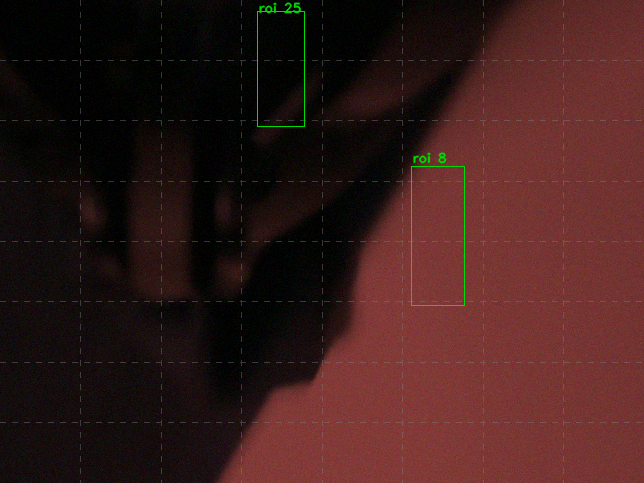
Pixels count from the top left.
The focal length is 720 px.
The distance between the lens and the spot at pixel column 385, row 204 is 17 cm.
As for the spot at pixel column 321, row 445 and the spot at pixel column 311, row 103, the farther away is the spot at pixel column 321, row 445.
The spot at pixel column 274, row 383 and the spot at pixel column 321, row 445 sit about 2 cm from each other.
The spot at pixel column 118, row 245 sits 10 cm from the camera.
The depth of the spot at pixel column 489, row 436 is 18 cm.
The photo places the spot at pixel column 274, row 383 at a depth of 18 cm.
